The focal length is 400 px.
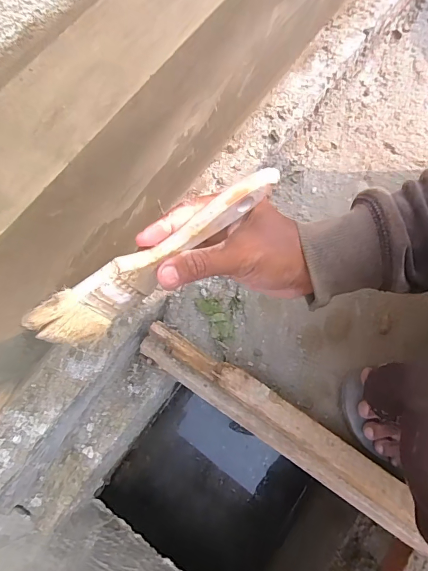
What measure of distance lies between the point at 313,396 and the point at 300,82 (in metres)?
0.414

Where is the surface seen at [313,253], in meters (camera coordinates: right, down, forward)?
(0.073, -0.023, 0.288)

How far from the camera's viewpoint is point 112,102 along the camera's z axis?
288 mm

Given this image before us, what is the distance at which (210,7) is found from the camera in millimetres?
311

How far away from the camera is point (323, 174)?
1.858 feet

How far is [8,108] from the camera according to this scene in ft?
0.954

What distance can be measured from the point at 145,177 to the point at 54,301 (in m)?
0.174

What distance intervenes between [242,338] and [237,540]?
62.3 centimetres

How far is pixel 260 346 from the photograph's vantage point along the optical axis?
49.5 cm

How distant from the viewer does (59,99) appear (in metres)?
0.289

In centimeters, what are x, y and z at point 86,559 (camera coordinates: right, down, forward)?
(-15.7, 33.5, 48.6)

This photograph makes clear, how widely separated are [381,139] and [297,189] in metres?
0.158

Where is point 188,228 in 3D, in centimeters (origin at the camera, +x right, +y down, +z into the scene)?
(-1.8, -4.0, 27.6)

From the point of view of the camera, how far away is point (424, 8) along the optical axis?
2.112 ft

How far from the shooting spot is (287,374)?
1.600 feet

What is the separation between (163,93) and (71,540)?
1.726ft

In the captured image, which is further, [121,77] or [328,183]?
[328,183]

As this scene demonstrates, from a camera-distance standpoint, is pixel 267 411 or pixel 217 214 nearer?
pixel 217 214

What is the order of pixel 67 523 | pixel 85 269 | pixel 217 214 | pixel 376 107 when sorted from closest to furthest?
pixel 217 214
pixel 85 269
pixel 67 523
pixel 376 107

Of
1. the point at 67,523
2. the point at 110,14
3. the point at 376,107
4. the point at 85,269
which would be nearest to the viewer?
the point at 110,14

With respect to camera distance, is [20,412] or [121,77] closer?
[121,77]

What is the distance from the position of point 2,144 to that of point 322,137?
0.438 m

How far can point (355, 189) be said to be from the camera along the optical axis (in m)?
0.567
